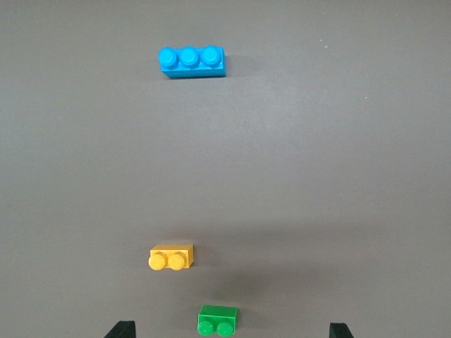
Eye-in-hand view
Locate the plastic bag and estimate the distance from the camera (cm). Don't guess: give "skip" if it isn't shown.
skip

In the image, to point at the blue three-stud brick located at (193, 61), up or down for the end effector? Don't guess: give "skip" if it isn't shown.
Up

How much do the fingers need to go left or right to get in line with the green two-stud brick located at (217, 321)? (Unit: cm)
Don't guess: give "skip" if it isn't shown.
Left: 5.1cm

